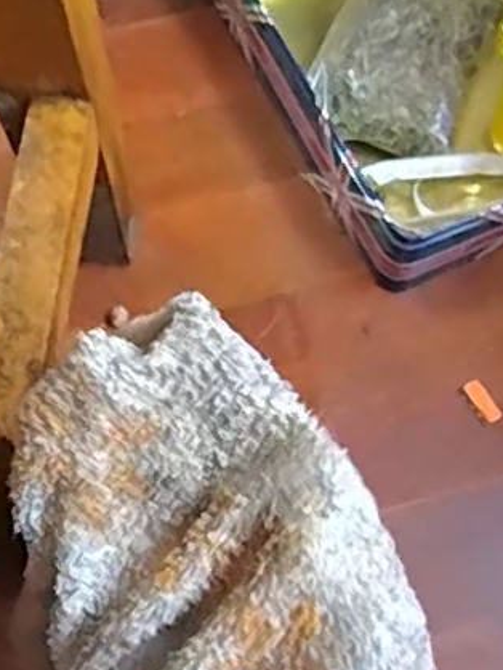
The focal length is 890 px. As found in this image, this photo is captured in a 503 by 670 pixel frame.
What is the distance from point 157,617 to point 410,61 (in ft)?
1.398

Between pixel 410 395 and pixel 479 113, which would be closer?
pixel 410 395

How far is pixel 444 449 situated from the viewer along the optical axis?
1.679ft

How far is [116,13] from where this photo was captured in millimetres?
640

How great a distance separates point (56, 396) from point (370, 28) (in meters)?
0.418

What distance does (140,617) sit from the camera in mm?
242

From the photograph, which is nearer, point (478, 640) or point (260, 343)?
point (478, 640)

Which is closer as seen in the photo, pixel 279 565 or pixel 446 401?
pixel 279 565

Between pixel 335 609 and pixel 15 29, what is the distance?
258 millimetres

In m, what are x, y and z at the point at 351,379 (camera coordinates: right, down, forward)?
(0.059, 0.027, 0.528)

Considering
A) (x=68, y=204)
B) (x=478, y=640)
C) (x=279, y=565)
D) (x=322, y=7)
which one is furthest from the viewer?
(x=322, y=7)

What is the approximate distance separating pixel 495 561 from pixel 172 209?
28.5cm

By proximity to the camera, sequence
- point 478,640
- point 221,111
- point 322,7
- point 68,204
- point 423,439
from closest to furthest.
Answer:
point 68,204 → point 478,640 → point 423,439 → point 221,111 → point 322,7

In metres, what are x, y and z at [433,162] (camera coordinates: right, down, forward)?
(0.110, -0.103, 0.557)

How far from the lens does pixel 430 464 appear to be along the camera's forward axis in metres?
0.508

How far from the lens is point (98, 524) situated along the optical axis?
0.246 m

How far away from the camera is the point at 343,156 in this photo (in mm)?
533

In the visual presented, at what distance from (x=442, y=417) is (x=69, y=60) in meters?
0.283

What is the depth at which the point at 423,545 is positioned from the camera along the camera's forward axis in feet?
1.604

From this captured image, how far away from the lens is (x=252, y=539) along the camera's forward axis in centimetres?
23.3

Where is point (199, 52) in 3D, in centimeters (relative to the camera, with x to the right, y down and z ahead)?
(-3.4, -18.2, 60.3)

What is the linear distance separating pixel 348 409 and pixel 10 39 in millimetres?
270

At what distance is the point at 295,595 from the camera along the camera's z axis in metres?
0.224
